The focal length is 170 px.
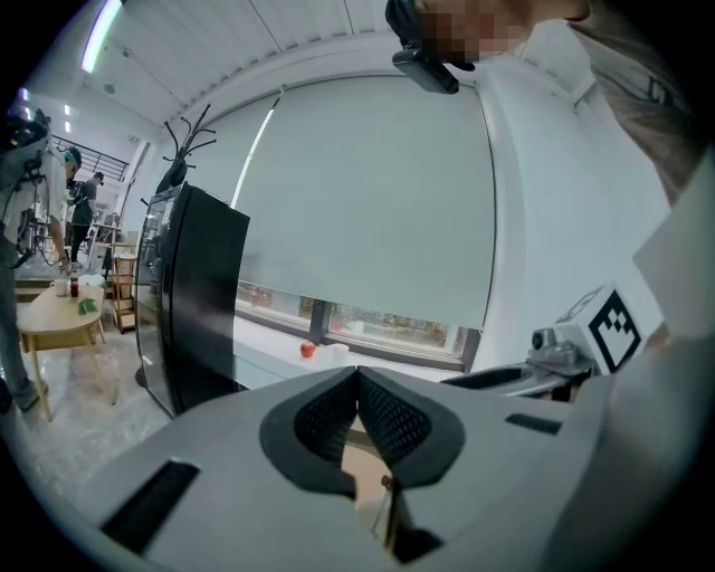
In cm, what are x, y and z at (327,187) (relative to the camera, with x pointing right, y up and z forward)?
(-18.1, 57.9, 90.4)

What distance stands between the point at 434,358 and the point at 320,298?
2.522ft

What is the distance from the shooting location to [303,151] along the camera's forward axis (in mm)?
937

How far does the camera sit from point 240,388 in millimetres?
813

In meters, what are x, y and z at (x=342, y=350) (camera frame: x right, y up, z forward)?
(-0.077, -0.313, 0.774)

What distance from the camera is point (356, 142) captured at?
872 millimetres

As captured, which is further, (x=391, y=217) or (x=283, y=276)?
(x=283, y=276)

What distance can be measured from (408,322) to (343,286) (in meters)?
0.480

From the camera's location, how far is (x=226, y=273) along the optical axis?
0.683 m

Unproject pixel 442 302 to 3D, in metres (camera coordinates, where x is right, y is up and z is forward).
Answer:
(0.427, -0.087, 0.799)

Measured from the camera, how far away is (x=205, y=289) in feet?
1.895

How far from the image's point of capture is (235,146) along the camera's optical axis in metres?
1.070

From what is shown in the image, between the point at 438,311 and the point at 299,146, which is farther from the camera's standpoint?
the point at 299,146

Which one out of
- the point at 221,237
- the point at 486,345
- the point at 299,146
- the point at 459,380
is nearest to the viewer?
the point at 459,380

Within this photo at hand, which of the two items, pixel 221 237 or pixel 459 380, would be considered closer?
pixel 459 380

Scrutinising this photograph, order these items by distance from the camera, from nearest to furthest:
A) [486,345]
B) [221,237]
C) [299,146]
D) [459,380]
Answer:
[459,380] → [221,237] → [486,345] → [299,146]

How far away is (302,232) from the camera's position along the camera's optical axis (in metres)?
0.930

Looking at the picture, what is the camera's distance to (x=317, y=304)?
37.80 inches

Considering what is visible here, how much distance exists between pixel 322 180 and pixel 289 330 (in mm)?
969

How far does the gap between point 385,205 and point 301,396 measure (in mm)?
931

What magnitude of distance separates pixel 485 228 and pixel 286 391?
1054 millimetres

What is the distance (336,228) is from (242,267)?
0.703 meters

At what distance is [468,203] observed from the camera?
76.9cm
